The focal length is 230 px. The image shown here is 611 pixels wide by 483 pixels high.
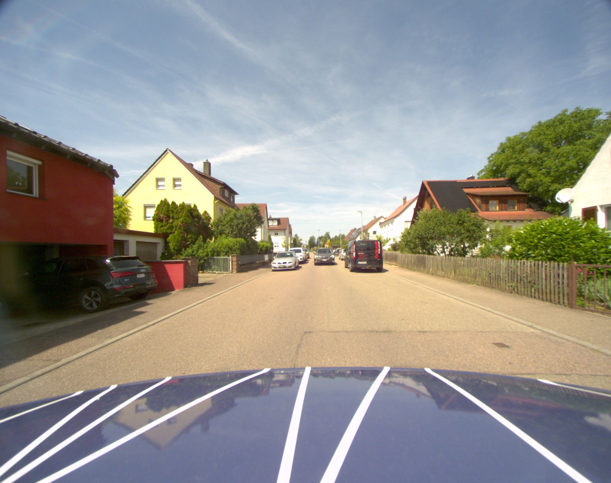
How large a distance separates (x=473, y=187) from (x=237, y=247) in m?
27.4

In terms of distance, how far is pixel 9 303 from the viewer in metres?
6.58

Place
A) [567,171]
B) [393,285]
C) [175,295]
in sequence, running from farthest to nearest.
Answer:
[567,171], [393,285], [175,295]

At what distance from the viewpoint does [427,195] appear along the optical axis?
29223 mm

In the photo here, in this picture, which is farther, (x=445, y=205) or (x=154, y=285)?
(x=445, y=205)

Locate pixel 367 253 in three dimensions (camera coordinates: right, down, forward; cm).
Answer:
(361, 74, 1352)

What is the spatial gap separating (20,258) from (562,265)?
17.0m

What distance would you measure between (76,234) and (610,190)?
22406 mm

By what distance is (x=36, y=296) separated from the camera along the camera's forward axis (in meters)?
6.60

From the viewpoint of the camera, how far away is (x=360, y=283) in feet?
34.5

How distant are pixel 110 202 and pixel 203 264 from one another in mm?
7094

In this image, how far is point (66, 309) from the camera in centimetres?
660

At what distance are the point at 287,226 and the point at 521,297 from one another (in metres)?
51.9

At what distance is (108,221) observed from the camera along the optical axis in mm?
9528

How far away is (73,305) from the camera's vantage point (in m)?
6.49

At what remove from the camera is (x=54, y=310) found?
6507mm

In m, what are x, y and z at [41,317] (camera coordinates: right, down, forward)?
(-8.42, 2.43, 7.44)

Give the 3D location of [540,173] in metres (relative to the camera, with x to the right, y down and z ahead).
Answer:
(23.33, -6.71, 23.12)

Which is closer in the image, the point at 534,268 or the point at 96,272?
the point at 534,268

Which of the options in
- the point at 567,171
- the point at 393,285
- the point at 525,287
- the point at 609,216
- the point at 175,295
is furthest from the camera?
the point at 567,171

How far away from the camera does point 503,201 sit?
937 inches

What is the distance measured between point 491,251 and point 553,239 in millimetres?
3791

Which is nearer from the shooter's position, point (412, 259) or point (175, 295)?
point (175, 295)
